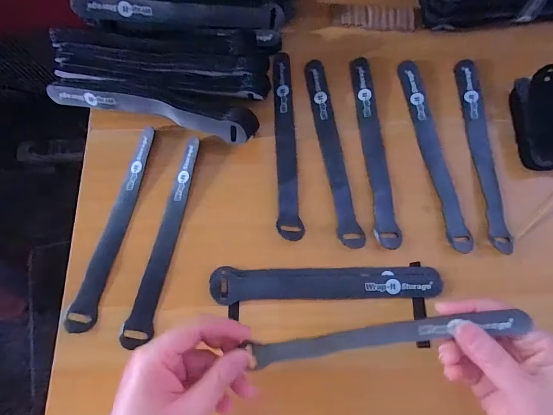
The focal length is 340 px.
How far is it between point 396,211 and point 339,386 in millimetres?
168

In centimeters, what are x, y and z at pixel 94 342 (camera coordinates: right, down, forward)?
(-16.1, 11.8, 29.6)

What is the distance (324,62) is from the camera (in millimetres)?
372

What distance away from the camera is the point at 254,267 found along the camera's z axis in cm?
30.6

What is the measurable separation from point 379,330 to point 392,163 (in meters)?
0.166

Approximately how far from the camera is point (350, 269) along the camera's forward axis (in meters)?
0.302

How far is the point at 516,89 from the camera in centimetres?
34.4

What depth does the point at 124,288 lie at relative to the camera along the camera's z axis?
1.011 ft

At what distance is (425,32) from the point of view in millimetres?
381

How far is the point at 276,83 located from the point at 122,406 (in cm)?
31.3

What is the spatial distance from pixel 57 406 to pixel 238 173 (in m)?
0.256

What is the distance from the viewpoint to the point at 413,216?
315 millimetres

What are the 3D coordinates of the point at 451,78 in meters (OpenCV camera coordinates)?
(0.189, -0.139, 0.362)

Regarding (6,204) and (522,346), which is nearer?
(522,346)

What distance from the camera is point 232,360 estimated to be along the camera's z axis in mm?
233

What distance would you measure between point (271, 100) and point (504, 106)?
24.4cm

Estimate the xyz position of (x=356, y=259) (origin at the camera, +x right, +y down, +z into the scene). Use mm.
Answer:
(72, 47, 303)

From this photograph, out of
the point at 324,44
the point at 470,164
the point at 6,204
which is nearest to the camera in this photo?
the point at 470,164

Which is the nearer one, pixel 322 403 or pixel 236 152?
pixel 322 403

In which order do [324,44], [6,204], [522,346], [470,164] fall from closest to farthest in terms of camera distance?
[522,346]
[470,164]
[324,44]
[6,204]

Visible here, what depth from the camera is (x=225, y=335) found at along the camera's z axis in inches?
9.41

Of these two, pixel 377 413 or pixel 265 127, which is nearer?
pixel 377 413

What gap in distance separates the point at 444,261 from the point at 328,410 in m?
0.169
